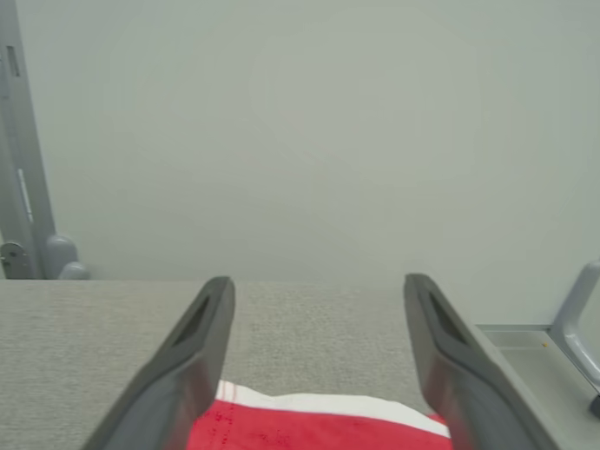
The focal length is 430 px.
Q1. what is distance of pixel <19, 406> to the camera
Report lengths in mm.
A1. about 234 millimeters

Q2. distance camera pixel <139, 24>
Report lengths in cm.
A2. about 49.0 centimeters

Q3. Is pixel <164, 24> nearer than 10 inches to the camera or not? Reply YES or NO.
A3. NO

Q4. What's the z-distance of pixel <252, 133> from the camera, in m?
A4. about 0.557 meters

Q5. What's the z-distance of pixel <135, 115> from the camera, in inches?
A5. about 20.8 inches

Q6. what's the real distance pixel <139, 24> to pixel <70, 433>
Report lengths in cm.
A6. about 43.2 centimeters

